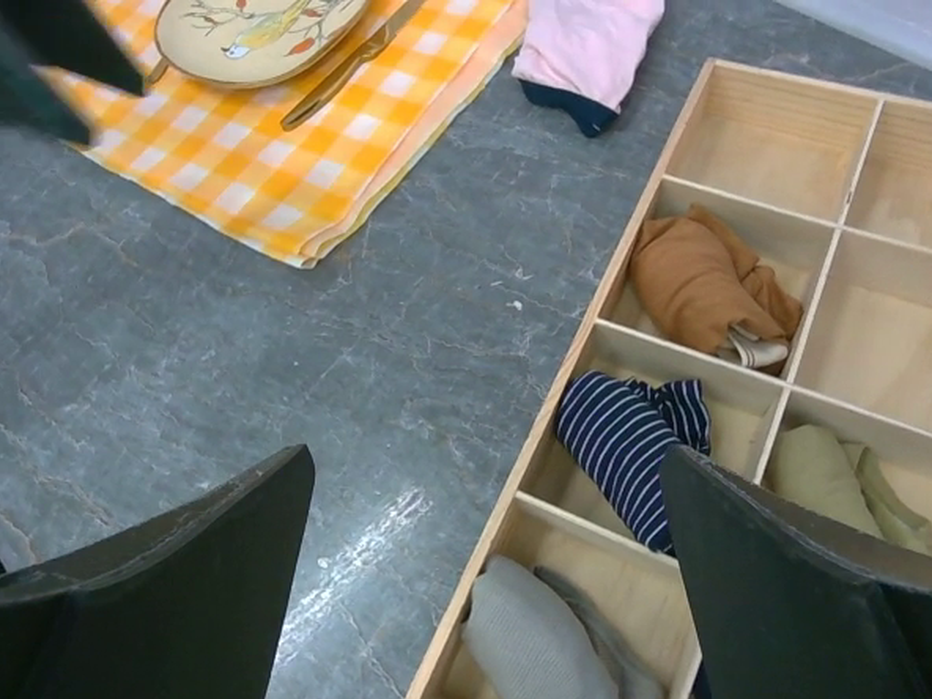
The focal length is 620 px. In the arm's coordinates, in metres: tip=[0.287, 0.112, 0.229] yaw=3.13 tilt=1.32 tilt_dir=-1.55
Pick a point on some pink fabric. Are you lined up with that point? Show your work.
Pink fabric: pixel (583, 46)
Spot straight below the gripper: (528, 575)
Gap right in the image: about 0.054 m
Gap up in the image: about 0.387 m
Image right, in the arm's axes = (cos(yaw), sin(yaw)) = (cos(3.13), sin(3.13)) = (-1.000, 0.012)
Image up, in the arm's axes = (-sin(yaw), cos(yaw)) = (-0.012, -1.000)
Move = gap right * image right + gap up * image up = 0.054 * (-1.000, 0.012) + 0.387 * (-0.012, -1.000) = (-0.059, -0.386) m
New position = tip + move = (0.287, 0.112) + (-0.059, -0.386) = (0.228, -0.274) m
Length of the move = sqrt((-0.059)^2 + (-0.386)^2) = 0.390 m
Lined up (within 0.02 m)? 0.390 >= 0.02, so no
